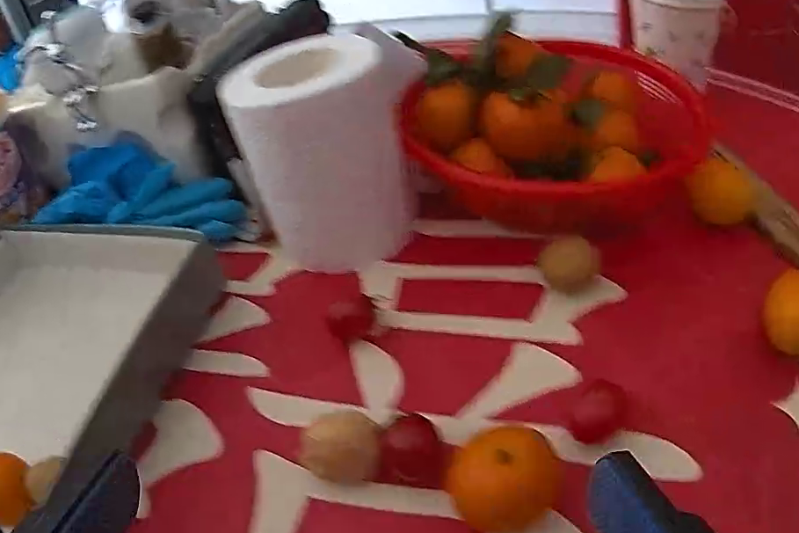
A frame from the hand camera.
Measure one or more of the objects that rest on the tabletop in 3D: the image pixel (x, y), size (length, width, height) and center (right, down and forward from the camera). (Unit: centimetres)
red cherry tomato: [599, 412], [2.0, 1.7, 2.0], [7.2, 5.3, 18.0] cm
red cherry tomato: [351, 320], [2.0, 1.1, 1.8], [-1.9, 2.6, 23.4] cm

